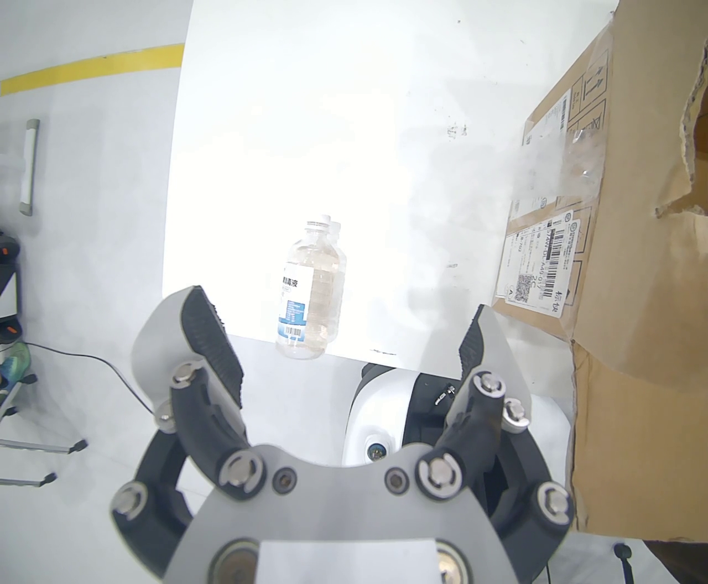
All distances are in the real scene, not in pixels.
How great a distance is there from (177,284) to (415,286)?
36.3 centimetres

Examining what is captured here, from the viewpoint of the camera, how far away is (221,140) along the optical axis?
37.6cm

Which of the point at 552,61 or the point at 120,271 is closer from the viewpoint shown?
the point at 552,61

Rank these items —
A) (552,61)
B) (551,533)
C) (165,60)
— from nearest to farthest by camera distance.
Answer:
(551,533) → (552,61) → (165,60)

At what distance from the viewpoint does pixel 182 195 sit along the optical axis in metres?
0.396

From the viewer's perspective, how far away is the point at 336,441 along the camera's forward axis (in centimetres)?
101.7

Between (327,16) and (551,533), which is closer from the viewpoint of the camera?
(551,533)

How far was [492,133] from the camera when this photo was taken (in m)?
0.315

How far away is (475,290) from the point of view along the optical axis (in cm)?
33.8

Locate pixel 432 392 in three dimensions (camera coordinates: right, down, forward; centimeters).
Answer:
(23.6, 26.6, 70.5)

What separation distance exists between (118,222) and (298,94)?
1.198m

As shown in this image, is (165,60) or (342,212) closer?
(342,212)

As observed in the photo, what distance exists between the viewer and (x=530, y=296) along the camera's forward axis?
23.8cm

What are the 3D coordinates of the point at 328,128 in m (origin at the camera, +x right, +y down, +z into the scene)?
(-0.021, -0.221, 0.349)

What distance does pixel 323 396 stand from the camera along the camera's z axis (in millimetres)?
1005

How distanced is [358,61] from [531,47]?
0.216 meters

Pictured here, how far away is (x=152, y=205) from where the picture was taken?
1.070 m

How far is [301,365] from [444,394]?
0.528 meters

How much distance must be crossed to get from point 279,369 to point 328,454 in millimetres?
391

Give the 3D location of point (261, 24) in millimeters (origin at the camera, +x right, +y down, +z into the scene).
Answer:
(-118, -383, 349)

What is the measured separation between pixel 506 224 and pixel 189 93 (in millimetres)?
489

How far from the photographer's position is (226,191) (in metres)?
0.383

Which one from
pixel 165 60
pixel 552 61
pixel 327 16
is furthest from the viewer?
pixel 165 60
